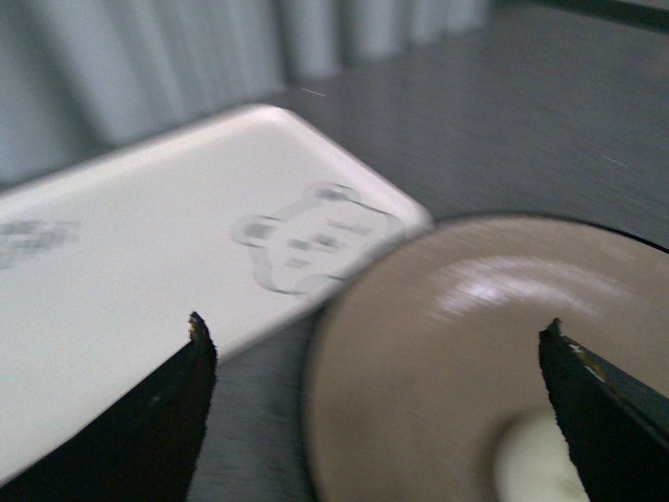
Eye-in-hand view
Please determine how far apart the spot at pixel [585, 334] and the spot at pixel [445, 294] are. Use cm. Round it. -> 8
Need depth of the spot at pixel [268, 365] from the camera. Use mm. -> 248
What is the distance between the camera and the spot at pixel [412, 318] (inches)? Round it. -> 9
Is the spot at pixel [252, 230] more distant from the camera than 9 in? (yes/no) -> yes
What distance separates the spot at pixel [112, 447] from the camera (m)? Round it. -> 0.06
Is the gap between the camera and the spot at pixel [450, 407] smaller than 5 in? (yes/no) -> no
